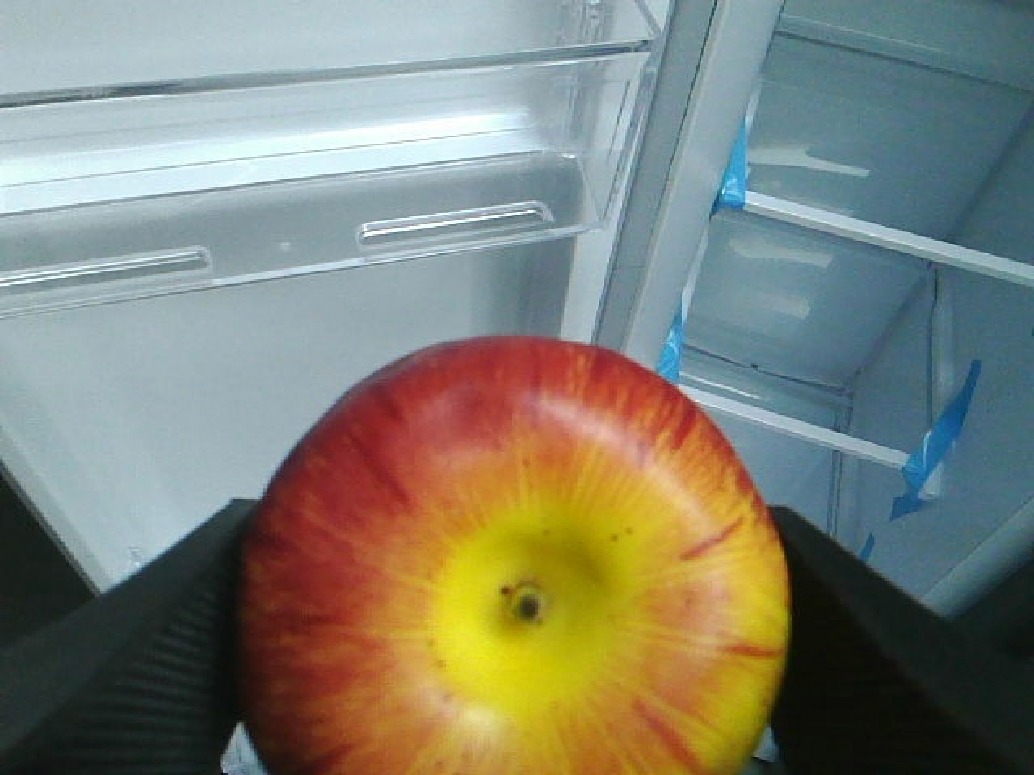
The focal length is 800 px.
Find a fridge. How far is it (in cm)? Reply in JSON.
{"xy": [167, 270], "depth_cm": 29.7}
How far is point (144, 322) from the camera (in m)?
0.400
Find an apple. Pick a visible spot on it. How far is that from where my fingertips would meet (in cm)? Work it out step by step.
Where the fingertips would meet: at (510, 557), depth ~ 12.0 cm
Apple: at (514, 569), depth ~ 9.2 cm
Ahead = object depth - fingertip depth = 9.2 - 12.0 = -2.8 cm
Right of the fingertips ~ 0.0 cm
Down from the fingertips ~ -0.6 cm
Straight-line distance = sqrt(ahead**2 + right**2 + down**2) = sqrt((-2.8)**2 + 0.0**2 + (-0.6)**2) = 2.9 cm
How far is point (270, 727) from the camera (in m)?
0.064
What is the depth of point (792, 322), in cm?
111.2
